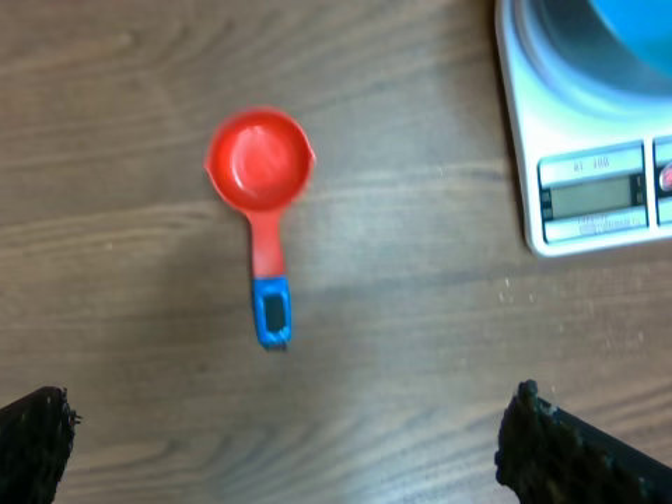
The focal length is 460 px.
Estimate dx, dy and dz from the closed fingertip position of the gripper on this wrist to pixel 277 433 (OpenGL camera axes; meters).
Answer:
(-0.030, -0.091, -0.215)

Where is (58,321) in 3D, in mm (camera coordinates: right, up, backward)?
(-192, -48, -296)

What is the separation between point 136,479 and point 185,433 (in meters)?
0.048

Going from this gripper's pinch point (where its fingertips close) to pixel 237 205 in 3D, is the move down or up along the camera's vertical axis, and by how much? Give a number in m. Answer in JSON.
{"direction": "up", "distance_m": 0.063}

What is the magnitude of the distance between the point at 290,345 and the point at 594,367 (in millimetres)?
208

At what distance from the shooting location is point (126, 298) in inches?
11.81

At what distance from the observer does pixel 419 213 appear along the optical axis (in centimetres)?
31.5

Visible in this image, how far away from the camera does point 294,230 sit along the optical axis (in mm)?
308

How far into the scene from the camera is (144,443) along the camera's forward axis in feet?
0.992

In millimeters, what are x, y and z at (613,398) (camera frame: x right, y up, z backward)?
(189, -100, -327)

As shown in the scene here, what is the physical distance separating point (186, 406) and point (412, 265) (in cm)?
18.2

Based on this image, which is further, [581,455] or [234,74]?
[234,74]

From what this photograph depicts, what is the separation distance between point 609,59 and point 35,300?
14.67 inches

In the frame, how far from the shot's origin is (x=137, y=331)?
301 mm

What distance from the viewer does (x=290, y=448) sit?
1.019 feet

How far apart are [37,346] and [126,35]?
22.4 cm

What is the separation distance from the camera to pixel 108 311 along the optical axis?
0.981ft

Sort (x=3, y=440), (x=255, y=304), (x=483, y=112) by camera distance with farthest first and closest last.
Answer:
1. (x=483, y=112)
2. (x=255, y=304)
3. (x=3, y=440)

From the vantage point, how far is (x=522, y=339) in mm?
322

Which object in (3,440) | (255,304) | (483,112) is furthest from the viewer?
(483,112)

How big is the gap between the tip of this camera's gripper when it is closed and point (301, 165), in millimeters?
215

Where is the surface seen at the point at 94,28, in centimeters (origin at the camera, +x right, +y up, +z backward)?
(-16.6, 15.4, -29.6)

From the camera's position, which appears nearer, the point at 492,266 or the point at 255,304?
the point at 255,304

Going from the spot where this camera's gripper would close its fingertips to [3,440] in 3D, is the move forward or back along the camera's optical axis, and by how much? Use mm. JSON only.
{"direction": "back", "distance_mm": 26}

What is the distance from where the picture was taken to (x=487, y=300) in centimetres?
31.9

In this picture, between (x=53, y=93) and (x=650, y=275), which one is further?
(x=650, y=275)

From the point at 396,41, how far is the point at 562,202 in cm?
15.1
